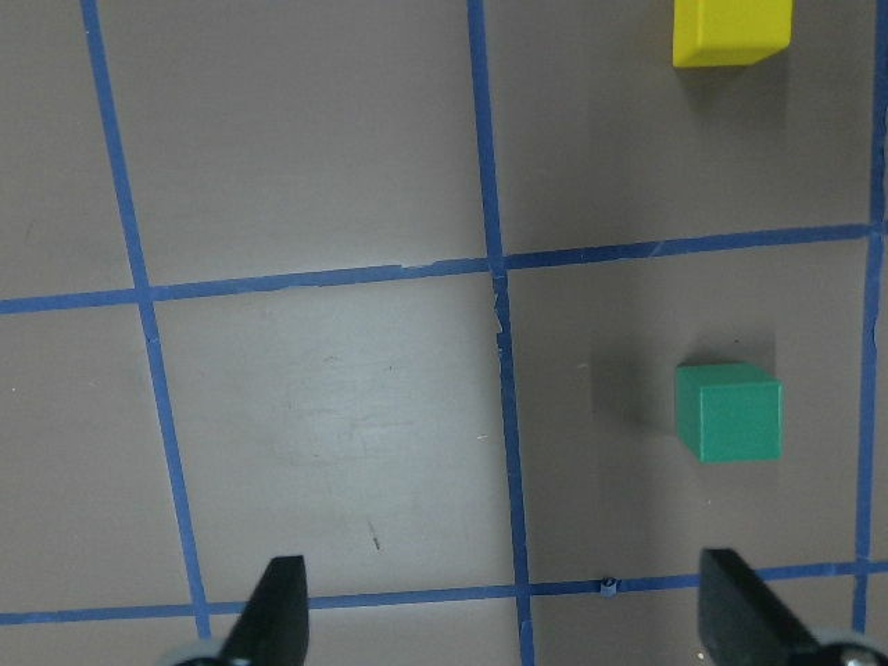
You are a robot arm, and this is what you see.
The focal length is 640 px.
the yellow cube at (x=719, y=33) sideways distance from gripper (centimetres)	13 right
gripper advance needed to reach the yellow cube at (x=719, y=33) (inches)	8
